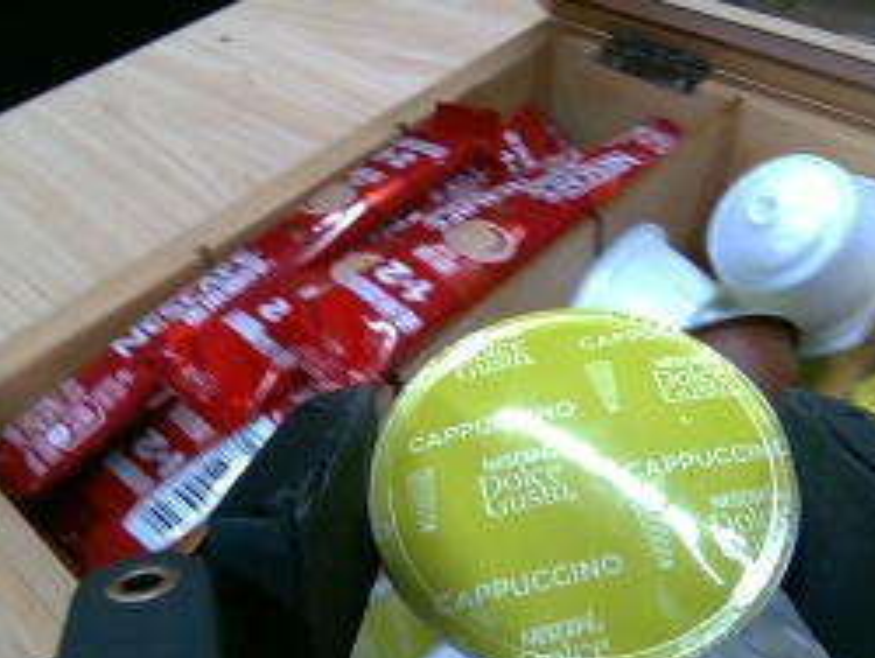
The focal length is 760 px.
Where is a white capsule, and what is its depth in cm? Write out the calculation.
Location: (806, 225)
Edges: (791, 323), (837, 165)
Apparent span = √((837 − 791)² + (323 − 165)²) = 165 px
True span ≈ 3.9 cm
Depth = focal length × true span / apparent span = 760 × 3.9 / 165 = 18.0 cm
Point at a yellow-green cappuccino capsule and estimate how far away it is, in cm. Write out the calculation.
Location: (582, 488)
Edges: (369, 497), (799, 497)
Apparent span = 799 − 369 = 430 px
True span ≈ 4.7 cm
Depth = focal length × true span / apparent span = 760 × 4.7 / 430 = 8.3 cm
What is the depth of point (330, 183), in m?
0.203
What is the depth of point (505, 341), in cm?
9.2
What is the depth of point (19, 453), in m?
0.160
